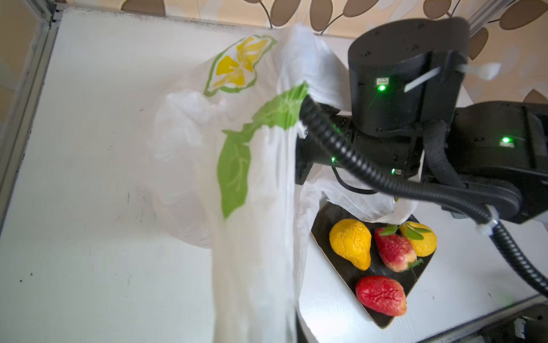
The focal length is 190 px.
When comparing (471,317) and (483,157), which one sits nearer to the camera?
(483,157)

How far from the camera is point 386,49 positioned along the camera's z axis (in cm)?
12.1

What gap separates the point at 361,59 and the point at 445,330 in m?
0.48

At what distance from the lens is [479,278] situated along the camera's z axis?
39.6cm

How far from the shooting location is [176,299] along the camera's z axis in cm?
27.7

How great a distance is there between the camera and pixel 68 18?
0.40 meters

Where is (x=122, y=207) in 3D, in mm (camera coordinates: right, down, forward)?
(-239, 54, 302)

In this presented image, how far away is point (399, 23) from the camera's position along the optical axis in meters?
0.13

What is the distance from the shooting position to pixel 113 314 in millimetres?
257

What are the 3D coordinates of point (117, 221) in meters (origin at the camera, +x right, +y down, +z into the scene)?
(-0.241, 0.072, 0.294)

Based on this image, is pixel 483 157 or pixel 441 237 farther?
pixel 441 237

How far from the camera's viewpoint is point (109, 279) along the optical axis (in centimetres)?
26.9

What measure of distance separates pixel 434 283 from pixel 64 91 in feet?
2.54

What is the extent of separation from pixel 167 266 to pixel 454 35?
0.38 meters

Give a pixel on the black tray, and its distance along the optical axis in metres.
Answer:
(331, 215), 0.358 metres

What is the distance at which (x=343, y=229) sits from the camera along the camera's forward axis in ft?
1.03

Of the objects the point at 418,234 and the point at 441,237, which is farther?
the point at 441,237

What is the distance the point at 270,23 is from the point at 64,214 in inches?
23.59
